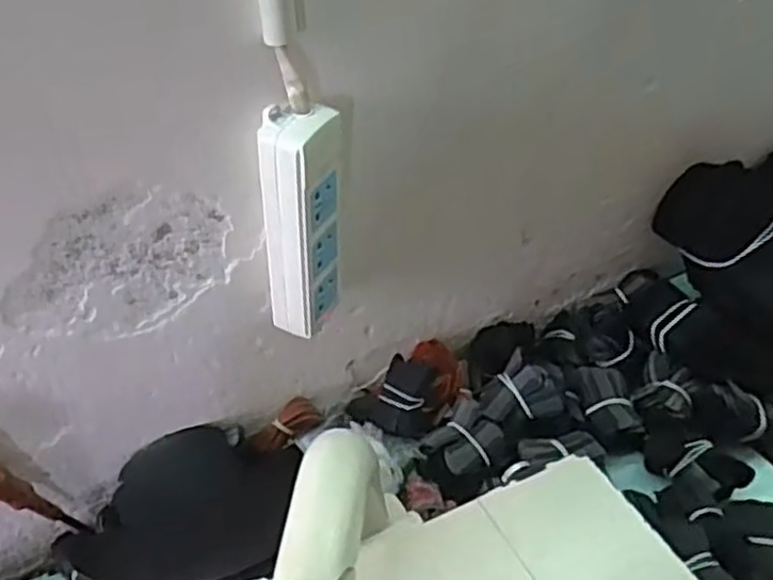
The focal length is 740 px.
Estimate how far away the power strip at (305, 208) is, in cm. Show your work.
Edge pixels: (299, 113), (299, 337)
Real size ≈ 15.4 cm
Size in the image = 337 - 113 = 224 px
Distance = focal length · real size / size in the image = 740 · 15.4 / 224 = 50.9 cm
